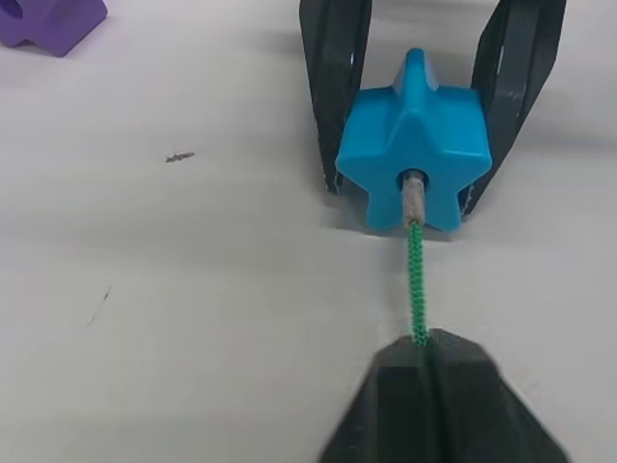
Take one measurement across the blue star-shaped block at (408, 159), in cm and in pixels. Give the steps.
True size ≈ 3.8 cm
Endpoints: (372, 227), (447, 87)
Apparent size = √((447 − 372)² + (227 − 87)²) = 159 px
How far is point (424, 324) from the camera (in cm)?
9.9
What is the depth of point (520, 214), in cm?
12.9
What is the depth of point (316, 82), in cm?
11.5
